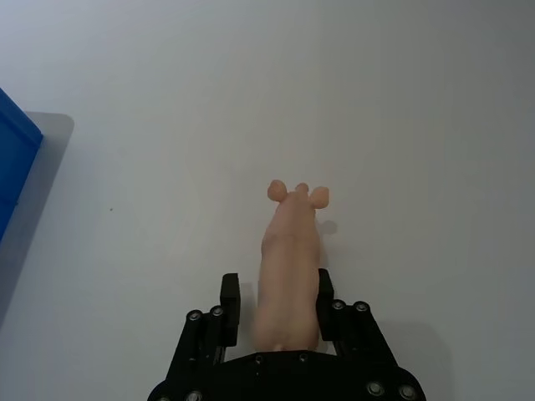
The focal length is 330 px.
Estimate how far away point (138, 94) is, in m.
0.267
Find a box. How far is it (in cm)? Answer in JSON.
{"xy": [13, 159], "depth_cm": 21.3}
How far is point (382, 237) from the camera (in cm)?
19.9
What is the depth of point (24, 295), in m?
0.191
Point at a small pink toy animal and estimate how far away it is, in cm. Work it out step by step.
Position in the image: (287, 259)
Endpoints: (261, 265), (317, 269)
Size in pixels = √((317 - 261)² + (269 - 265)²) = 56 px
Physical size ≈ 2.7 cm
Depth = focal length · physical size / size in pixels = 330 · 2.7 / 56 = 15.9 cm
